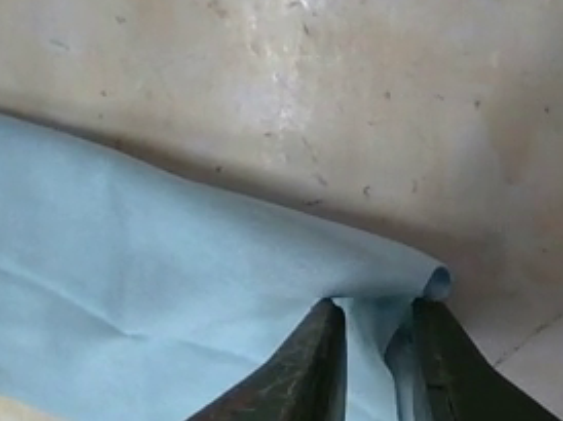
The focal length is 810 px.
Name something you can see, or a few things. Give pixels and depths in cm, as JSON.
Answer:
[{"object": "light blue cloth", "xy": [116, 272], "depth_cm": 18.0}]

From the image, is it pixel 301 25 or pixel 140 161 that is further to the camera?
pixel 140 161

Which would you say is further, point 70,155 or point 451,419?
point 70,155

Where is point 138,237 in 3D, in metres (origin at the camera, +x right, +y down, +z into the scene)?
(-0.029, 0.006, 0.173)

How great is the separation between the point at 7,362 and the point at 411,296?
115 mm

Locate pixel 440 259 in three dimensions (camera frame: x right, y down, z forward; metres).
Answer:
(0.029, 0.009, 0.144)

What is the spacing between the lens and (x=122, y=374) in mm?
191

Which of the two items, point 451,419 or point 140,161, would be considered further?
point 140,161

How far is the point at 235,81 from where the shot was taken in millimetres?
155

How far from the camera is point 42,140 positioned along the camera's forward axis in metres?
0.183

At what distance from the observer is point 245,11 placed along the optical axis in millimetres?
149

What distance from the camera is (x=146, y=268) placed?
0.174 m

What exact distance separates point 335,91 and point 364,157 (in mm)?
13

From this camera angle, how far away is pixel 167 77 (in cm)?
16.3

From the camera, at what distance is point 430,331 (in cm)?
12.4

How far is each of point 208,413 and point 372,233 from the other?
6.4 centimetres

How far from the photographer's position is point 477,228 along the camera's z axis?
139 mm

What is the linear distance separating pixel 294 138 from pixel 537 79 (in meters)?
0.048
